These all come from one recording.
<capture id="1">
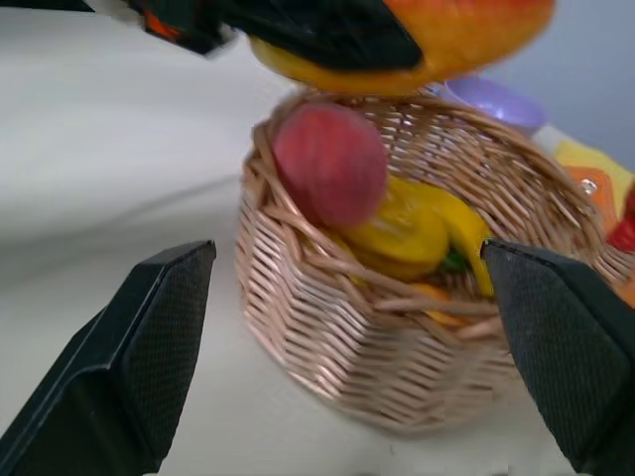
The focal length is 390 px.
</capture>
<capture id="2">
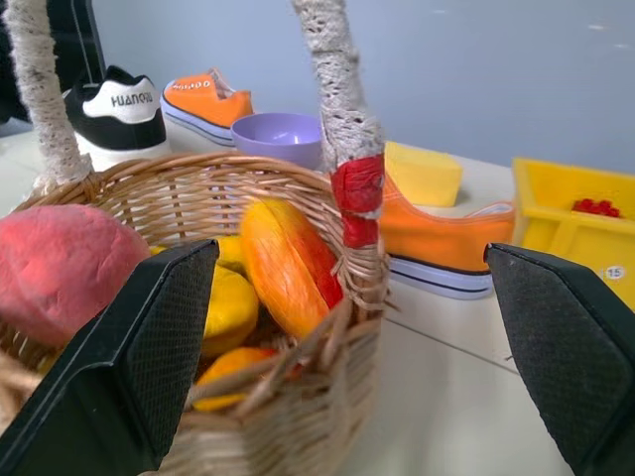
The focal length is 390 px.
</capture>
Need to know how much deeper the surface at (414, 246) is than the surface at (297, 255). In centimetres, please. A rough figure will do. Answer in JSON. {"value_cm": 8}
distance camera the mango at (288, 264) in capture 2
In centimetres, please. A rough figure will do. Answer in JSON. {"value_cm": 23}
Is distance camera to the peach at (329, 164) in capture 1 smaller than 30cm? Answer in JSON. {"value": true}
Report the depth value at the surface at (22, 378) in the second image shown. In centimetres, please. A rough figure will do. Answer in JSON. {"value_cm": 12}
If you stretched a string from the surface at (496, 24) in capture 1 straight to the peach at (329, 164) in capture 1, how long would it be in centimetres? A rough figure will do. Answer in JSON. {"value_cm": 9}
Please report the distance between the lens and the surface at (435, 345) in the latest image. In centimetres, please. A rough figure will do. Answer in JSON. {"value_cm": 26}
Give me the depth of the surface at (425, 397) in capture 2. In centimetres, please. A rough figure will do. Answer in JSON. {"value_cm": 23}
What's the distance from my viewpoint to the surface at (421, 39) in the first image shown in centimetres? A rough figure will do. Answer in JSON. {"value_cm": 12}
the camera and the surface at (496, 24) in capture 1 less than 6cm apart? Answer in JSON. {"value": false}
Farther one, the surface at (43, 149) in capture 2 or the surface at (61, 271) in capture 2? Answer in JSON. {"value": "surface at (43, 149) in capture 2"}
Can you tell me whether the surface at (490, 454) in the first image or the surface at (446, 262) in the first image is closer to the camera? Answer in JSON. {"value": "surface at (490, 454) in the first image"}
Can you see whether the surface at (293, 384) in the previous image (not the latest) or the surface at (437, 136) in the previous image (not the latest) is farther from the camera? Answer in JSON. {"value": "surface at (437, 136) in the previous image (not the latest)"}
